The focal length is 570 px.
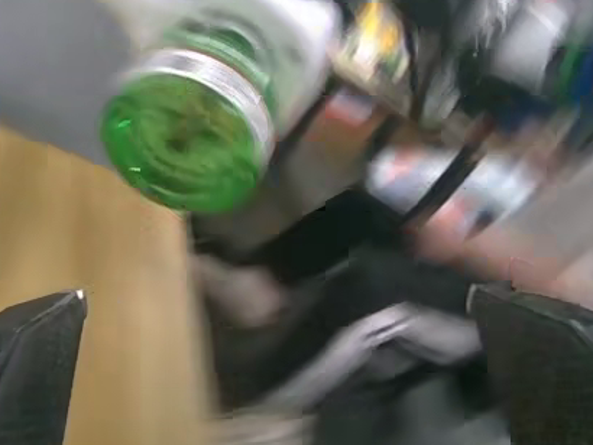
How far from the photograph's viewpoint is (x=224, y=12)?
0.525ft

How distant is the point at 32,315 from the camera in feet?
0.252

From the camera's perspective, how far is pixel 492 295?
102 mm

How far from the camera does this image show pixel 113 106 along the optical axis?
0.144 meters

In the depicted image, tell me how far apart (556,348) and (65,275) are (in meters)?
0.382

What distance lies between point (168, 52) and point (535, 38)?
0.860 ft

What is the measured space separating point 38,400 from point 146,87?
0.292 feet

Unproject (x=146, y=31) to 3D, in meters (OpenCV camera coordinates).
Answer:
(-0.043, -0.055, 0.165)

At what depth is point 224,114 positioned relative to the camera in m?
0.144

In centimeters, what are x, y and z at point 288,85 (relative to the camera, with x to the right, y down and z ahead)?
(-0.3, -4.0, 17.2)

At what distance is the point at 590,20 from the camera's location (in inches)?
12.93

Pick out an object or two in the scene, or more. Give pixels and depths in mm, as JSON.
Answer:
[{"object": "green bottle", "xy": [188, 140], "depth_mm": 149}]

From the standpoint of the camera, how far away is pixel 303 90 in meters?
0.174

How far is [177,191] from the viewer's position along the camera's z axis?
0.509ft
